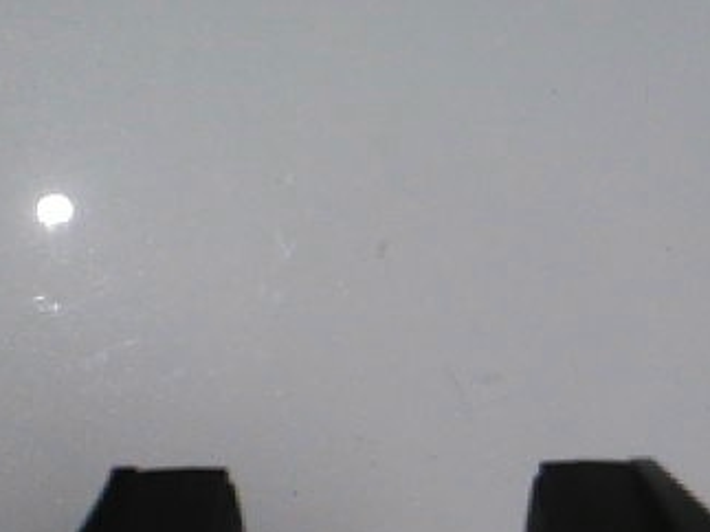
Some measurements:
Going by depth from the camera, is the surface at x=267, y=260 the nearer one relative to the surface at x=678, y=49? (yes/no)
yes

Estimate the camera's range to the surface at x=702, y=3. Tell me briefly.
Maybe 473 mm.

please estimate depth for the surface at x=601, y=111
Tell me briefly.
Approximately 440 mm.

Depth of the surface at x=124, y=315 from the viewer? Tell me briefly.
The surface at x=124, y=315 sits about 380 mm away.

